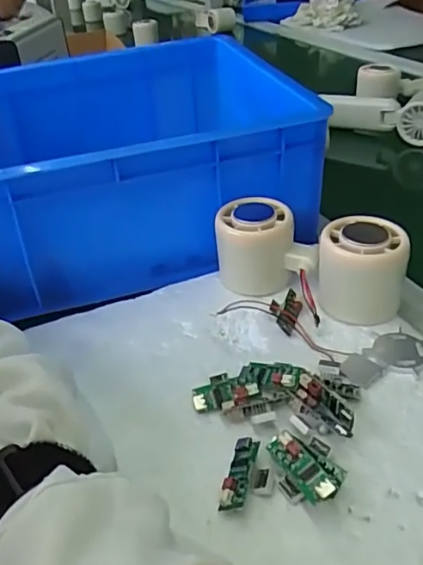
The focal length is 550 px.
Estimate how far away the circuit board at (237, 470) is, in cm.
27.4
